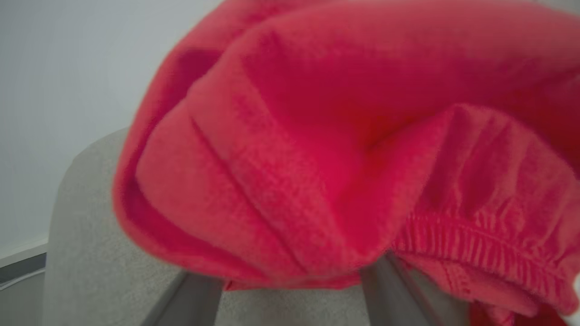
(1) What's the distance to the spot at column 91, row 176 from the camera position? Answer in a sentence.
Solution: From the lens, the spot at column 91, row 176 is about 7.6 in away.
